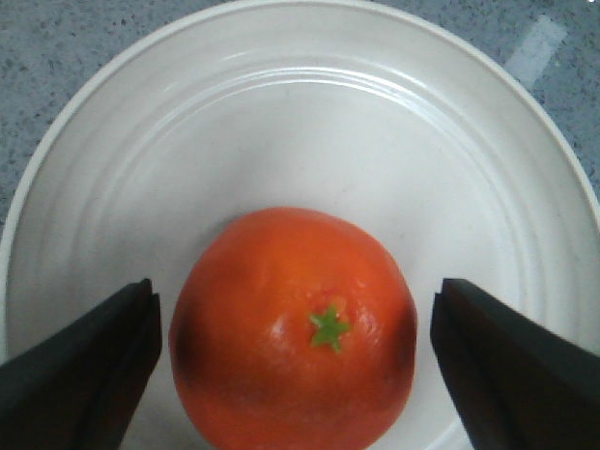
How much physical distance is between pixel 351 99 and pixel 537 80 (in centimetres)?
8.6

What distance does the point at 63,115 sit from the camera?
14.2cm

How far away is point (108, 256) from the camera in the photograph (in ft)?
0.531

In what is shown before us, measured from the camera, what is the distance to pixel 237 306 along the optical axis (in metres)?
0.112

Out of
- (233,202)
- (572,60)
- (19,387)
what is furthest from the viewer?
(572,60)

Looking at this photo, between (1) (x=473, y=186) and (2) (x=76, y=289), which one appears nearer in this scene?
(2) (x=76, y=289)

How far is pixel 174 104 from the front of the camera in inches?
6.54

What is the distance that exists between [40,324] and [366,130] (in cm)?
13.0

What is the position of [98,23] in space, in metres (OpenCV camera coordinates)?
(-0.077, -0.077, 0.179)

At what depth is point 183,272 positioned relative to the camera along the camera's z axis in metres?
0.165

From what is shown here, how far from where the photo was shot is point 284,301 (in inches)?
4.35

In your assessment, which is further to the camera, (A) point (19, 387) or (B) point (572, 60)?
(B) point (572, 60)

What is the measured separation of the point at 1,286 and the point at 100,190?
4.2 cm

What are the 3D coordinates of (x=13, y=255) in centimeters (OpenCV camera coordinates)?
(-8.0, 0.8, 13.3)

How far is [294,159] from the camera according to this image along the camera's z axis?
0.590 feet

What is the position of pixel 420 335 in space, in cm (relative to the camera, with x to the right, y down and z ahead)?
(4.3, 4.0, 17.4)

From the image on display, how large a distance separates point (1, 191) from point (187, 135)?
6.5 centimetres

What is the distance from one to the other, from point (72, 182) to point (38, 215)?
0.049ft

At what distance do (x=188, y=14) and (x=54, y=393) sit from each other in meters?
0.158

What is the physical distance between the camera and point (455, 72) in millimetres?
175

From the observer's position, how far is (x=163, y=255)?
0.541 ft

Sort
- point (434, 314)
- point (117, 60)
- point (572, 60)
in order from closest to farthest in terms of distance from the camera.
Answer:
point (434, 314) → point (117, 60) → point (572, 60)

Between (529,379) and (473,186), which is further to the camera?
(473,186)
